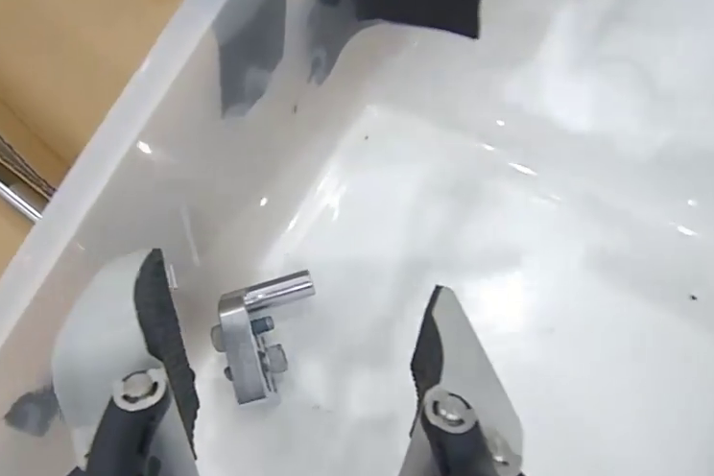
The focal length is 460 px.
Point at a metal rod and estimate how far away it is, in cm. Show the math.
Pixel: (280, 291)
Edge pixels: (244, 302), (312, 281)
Size in the image = √((312 − 244)² + (302 − 281)²) = 71 px
Actual size ≈ 2.5 cm
Depth = focal length × actual size ÷ size in the image = 460 × 2.5 ÷ 71 = 16.2 cm
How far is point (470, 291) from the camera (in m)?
0.168
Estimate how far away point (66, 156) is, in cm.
21.3
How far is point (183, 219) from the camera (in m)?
0.132
